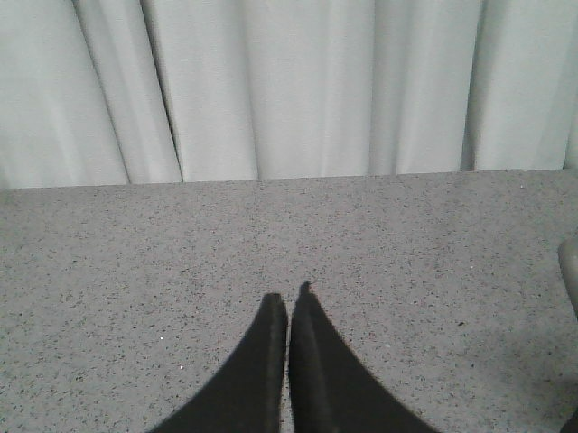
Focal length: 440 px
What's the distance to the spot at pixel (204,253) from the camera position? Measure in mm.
It's about 491 millimeters away.
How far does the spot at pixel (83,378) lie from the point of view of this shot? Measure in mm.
That's 367 millimeters.
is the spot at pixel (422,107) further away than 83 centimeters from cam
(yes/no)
No.
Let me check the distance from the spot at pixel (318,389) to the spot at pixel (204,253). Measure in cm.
I'd say 43.2 centimeters.
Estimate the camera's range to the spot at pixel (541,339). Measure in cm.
I'd say 39.7 centimeters.
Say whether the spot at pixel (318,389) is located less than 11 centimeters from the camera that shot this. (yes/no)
Yes.
